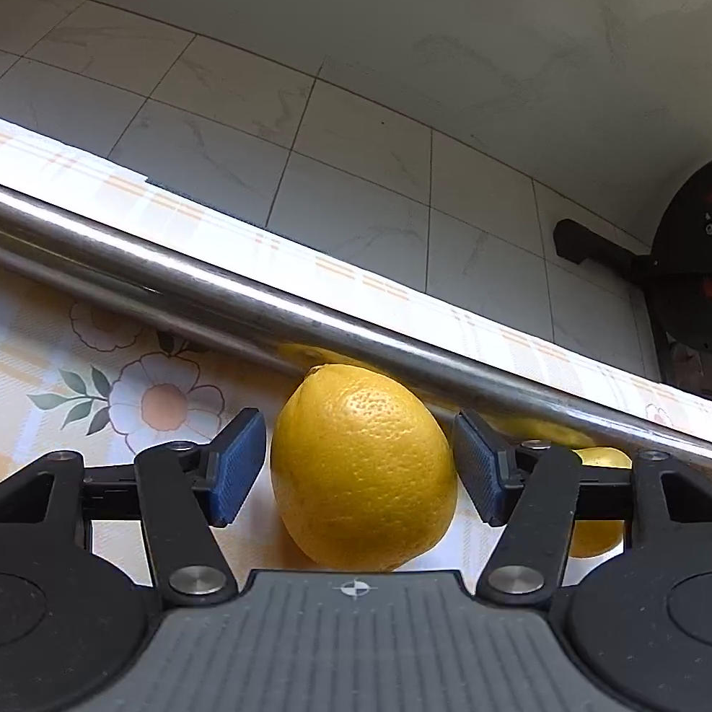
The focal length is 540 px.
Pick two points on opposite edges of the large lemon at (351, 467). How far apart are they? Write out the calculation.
Real size ~ 4.6 cm
Opposite edges: (270, 467), (453, 467)
Size in the image = 453 - 270 = 183 px
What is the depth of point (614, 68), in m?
1.027
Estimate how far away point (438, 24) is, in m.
1.028
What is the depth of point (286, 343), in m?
0.185
